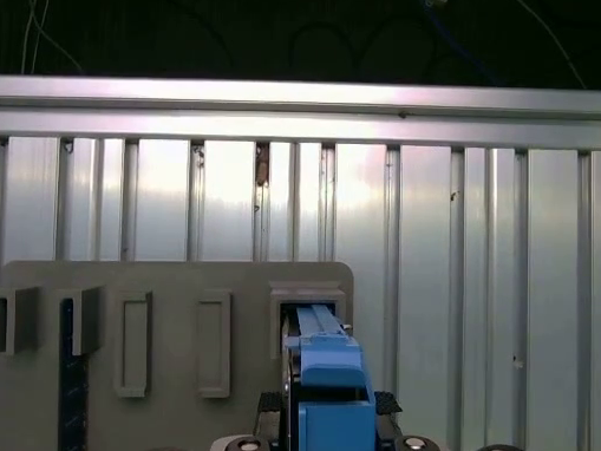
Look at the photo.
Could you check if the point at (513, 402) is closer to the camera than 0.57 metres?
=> Yes
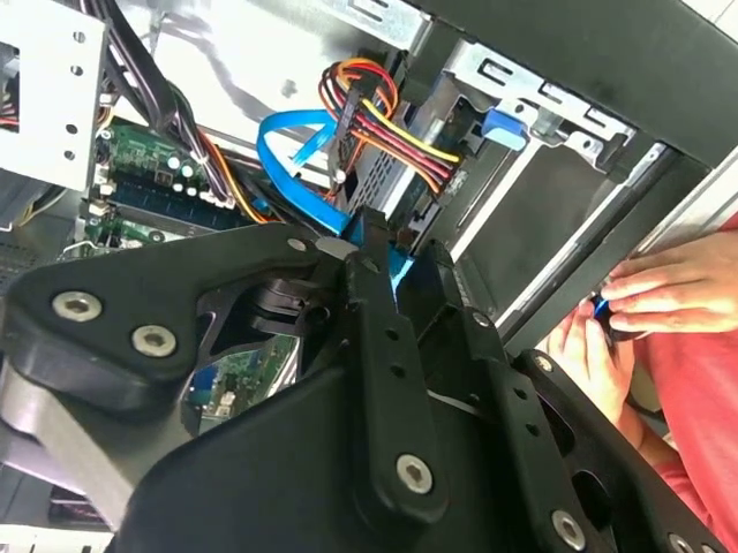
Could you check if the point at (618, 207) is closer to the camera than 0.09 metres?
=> No
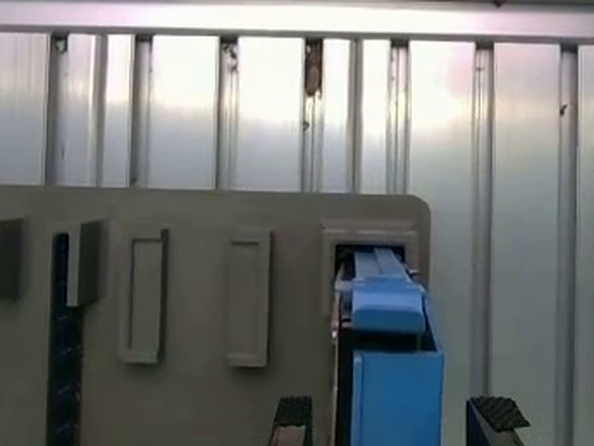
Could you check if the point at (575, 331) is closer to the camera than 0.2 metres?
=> No
